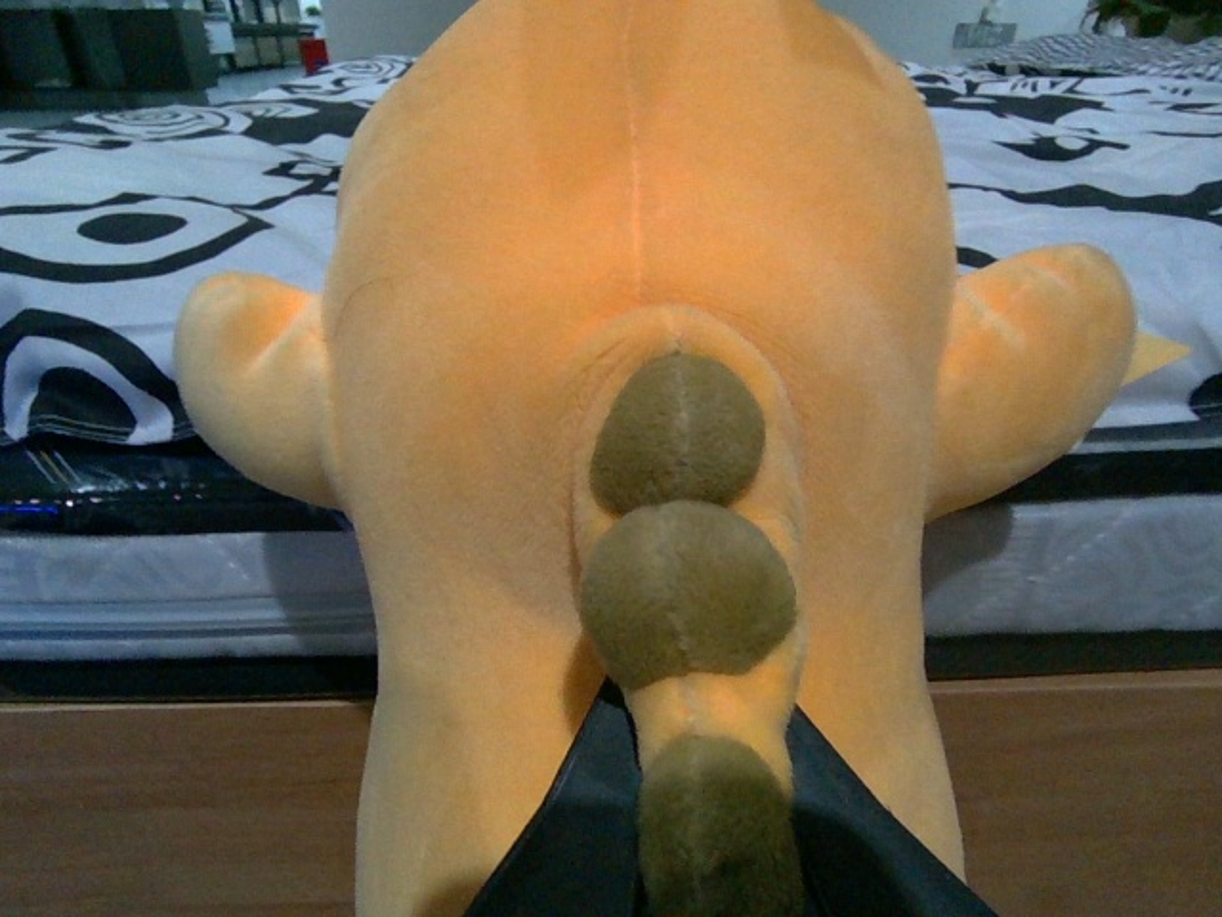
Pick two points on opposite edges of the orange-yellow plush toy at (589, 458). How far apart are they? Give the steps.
True size: about 14.8 cm
Endpoints: (230, 458), (1051, 458)
Size in pixels = 1051 - 230 = 821 px
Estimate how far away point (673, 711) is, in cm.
6.6
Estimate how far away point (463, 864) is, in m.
0.098
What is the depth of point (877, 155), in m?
0.109
